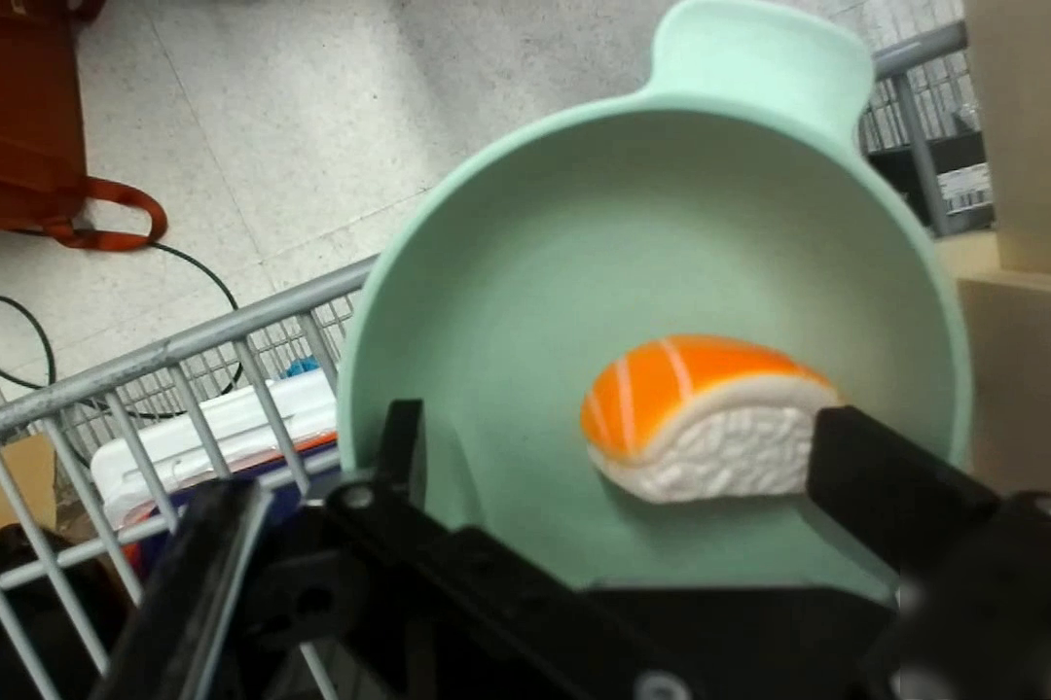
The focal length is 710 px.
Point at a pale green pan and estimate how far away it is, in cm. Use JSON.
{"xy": [682, 210], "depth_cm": 15.5}
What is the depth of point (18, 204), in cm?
78.4
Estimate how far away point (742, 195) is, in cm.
14.9
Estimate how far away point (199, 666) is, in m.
0.082
